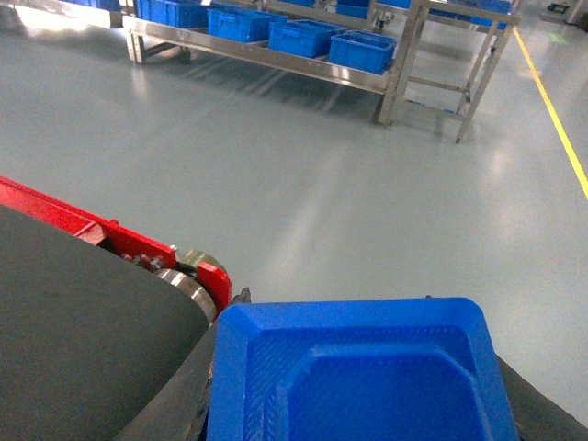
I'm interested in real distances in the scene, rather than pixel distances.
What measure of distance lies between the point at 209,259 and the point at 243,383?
367 mm

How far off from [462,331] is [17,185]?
21.96 inches

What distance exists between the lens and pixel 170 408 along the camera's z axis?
6.5cm

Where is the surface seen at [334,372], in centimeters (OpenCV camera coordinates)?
(0.5, 2.3, 6.0)

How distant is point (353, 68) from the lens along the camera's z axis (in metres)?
2.318

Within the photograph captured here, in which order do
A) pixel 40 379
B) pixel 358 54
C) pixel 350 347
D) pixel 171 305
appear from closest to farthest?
1. pixel 350 347
2. pixel 40 379
3. pixel 171 305
4. pixel 358 54

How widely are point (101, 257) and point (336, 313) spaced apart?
0.379m

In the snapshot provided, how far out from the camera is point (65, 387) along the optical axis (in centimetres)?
28.4

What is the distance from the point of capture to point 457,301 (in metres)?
0.073

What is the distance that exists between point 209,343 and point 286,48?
8.698ft

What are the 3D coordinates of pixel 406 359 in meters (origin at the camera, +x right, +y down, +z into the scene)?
(0.017, 0.022, 0.062)

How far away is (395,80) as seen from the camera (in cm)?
241.1

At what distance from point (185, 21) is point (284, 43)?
711mm

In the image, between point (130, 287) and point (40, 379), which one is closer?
point (40, 379)

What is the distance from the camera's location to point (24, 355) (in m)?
0.298

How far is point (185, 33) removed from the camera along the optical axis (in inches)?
98.66

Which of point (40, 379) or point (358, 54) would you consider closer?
point (40, 379)

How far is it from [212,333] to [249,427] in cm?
2.3

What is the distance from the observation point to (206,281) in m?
0.395

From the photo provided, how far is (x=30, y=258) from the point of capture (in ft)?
1.207

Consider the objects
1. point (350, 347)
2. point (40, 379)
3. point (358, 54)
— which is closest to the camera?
point (350, 347)

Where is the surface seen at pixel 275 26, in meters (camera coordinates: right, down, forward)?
(-0.171, -1.305, 2.374)

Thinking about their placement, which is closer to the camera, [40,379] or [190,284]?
[40,379]
